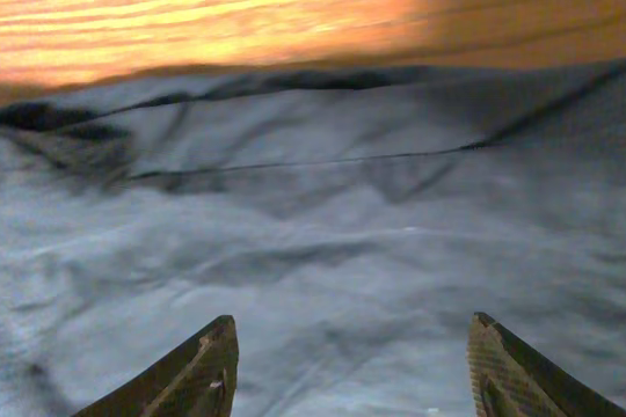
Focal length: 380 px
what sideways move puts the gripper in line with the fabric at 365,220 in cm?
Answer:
right 0.8
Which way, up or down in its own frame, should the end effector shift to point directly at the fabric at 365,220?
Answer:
down
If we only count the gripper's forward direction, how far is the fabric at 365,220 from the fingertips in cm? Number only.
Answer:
11.1
